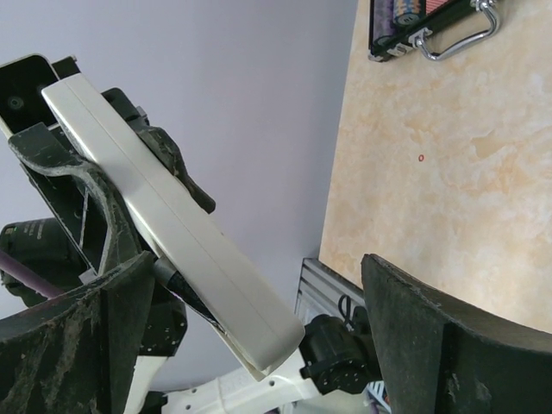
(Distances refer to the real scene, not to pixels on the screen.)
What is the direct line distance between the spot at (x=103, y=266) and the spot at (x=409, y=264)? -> 17.6 inches
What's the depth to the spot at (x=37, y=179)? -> 7.8 inches
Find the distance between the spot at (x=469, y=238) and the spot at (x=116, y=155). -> 16.5 inches
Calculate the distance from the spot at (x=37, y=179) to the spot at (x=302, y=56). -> 24.1 inches
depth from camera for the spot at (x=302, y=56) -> 28.2 inches
